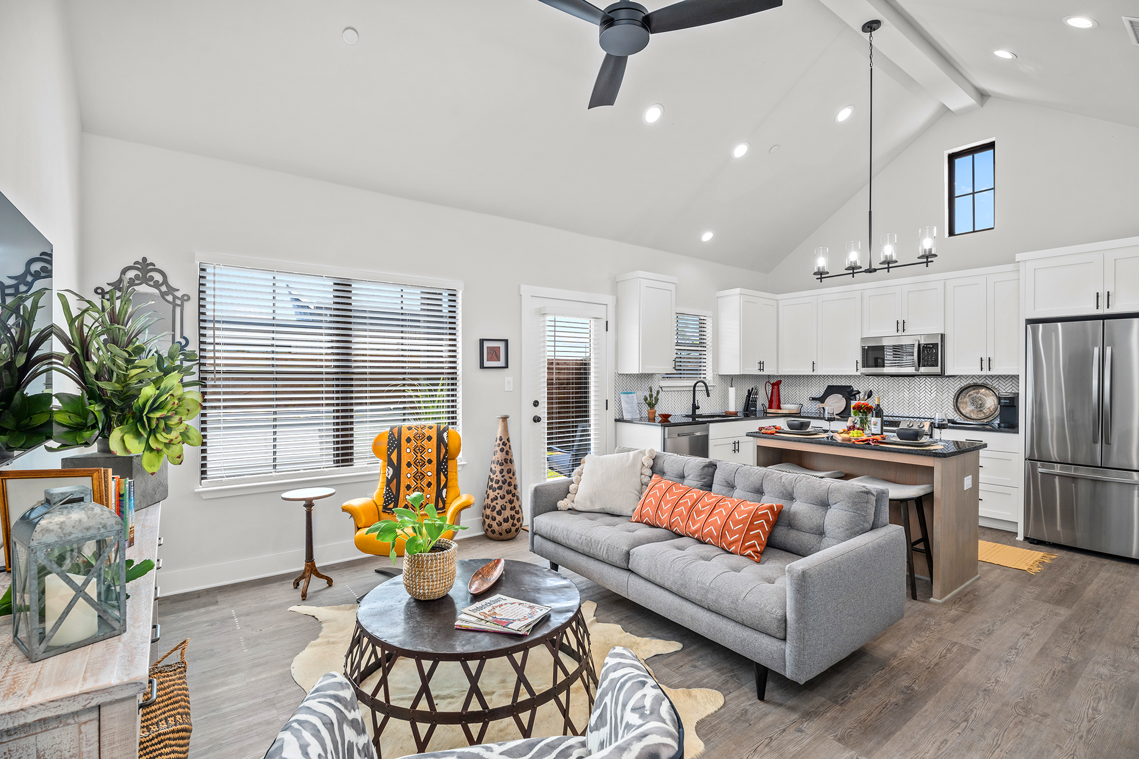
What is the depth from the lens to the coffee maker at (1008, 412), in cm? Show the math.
Edge pixels: (1008, 392), (1008, 428)
Physical size across the view ≈ 31.7 cm
Size in the image = 428 − 392 = 36 px
Focal length ≈ 550 px
Distance from the camera = focal length × physical size ÷ size in the image = 550 × 31.7 ÷ 36 = 484.3 cm
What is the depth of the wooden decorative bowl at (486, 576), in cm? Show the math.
Edge pixels: (469, 593), (503, 559)
Physical size across the view ≈ 20.1 cm
Size in the image = √((503 − 469)² + (593 − 559)²) = 48 px
Distance from the camera = focal length × physical size ÷ size in the image = 550 × 20.1 ÷ 48 = 230.3 cm
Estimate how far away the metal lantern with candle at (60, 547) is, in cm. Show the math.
Edge pixels: (66, 486), (66, 652)
Physical size across the view ≈ 29.2 cm
Size in the image = 652 − 486 = 166 px
Distance from the camera = focal length × physical size ÷ size in the image = 550 × 29.2 ÷ 166 = 96.7 cm
